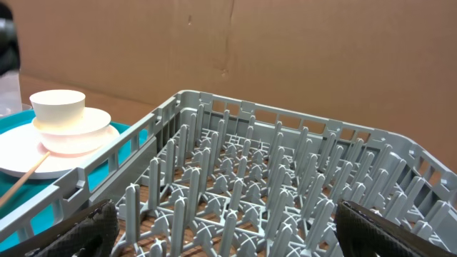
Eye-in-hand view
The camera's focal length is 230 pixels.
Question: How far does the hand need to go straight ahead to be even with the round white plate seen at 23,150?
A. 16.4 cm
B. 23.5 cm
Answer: B

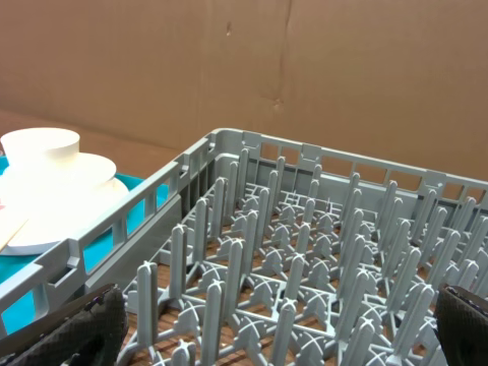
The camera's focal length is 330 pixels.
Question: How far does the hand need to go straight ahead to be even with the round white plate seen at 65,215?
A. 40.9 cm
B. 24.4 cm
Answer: B

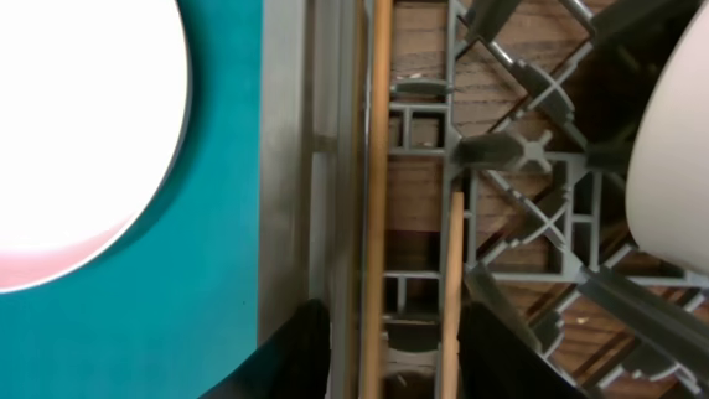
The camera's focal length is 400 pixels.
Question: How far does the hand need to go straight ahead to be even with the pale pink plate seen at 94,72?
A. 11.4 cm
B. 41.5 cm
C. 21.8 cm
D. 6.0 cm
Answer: A

